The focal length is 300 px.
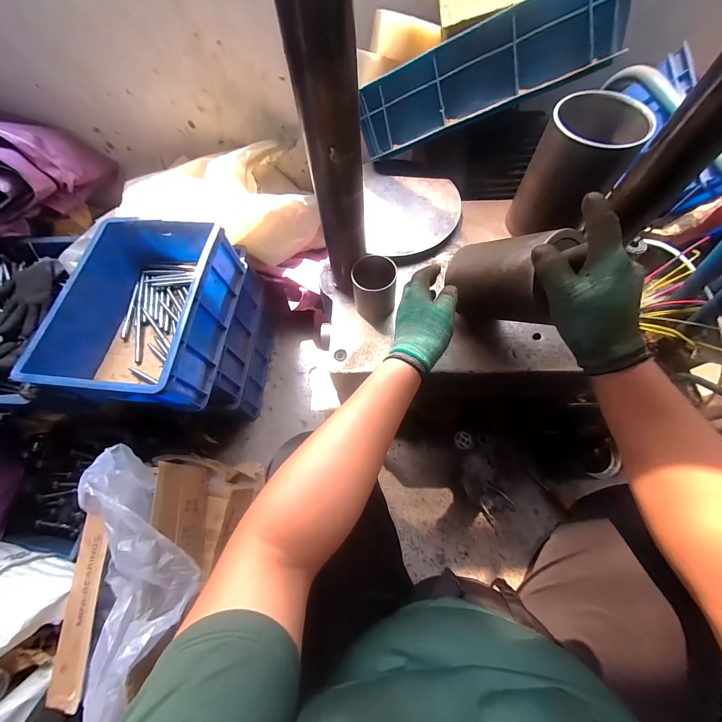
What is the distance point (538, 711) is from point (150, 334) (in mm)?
852

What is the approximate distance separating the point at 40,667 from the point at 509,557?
0.96 meters

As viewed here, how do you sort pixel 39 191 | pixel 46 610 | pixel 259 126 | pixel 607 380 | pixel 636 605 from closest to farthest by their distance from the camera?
pixel 607 380, pixel 636 605, pixel 46 610, pixel 39 191, pixel 259 126

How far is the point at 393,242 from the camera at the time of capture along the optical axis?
56.2 centimetres

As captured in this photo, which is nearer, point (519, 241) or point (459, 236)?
point (519, 241)

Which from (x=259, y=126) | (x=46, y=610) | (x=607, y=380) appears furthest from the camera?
(x=259, y=126)

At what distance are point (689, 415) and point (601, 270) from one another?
0.512ft

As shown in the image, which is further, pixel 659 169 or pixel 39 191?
pixel 39 191

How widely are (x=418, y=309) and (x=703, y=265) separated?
1.653 feet

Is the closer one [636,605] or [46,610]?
[636,605]

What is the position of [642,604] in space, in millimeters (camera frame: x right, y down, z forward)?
(318, 275, 343)

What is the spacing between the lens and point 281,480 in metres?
0.31

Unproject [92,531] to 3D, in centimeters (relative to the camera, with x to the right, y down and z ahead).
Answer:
(-52.6, 33.4, 59.5)

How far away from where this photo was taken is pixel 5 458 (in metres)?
0.71

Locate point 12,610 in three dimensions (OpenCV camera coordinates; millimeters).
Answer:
(-586, 419, 511)

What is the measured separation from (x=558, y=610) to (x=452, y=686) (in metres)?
0.24

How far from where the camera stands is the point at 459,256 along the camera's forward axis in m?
0.46

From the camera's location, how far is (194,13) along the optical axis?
651 millimetres

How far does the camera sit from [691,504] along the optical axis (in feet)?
0.90

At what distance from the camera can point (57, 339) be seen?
58.8cm

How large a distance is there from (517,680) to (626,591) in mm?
198

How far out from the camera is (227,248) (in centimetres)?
69.3

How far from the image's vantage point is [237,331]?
0.78 m
